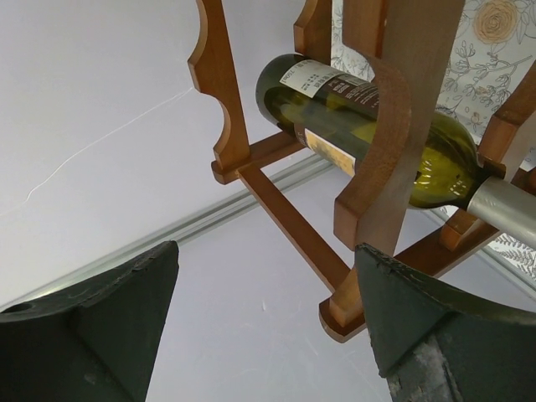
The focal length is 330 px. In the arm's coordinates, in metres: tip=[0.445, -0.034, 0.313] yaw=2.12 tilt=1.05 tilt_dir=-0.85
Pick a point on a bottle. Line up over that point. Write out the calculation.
Bottle: at (322, 105)
Spot straight below the gripper: (335, 209)
Offset right in the picture ~ -0.111 m
Offset up in the picture ~ -0.053 m (measured in the arm's xy plane; from this camera angle, the point appears above the landing spot)
Picture right, in the arm's axes = (cos(yaw), sin(yaw)) = (cos(2.12), sin(2.12)) = (-0.522, 0.853)
Picture up, in the arm's axes = (-sin(yaw), cos(yaw)) = (-0.853, -0.522)
Move = offset right * picture right + offset up * picture up = -0.111 * (-0.522, 0.853) + (-0.053) * (-0.853, -0.522) = (0.103, -0.067) m
New position = tip + move = (0.445, -0.034) + (0.103, -0.067) = (0.548, -0.101) m
Distance to move = sqrt(0.103**2 + (-0.067)**2) = 0.123 m
Lined up before the move (within 0.02 m)? 0.123 >= 0.02, so no
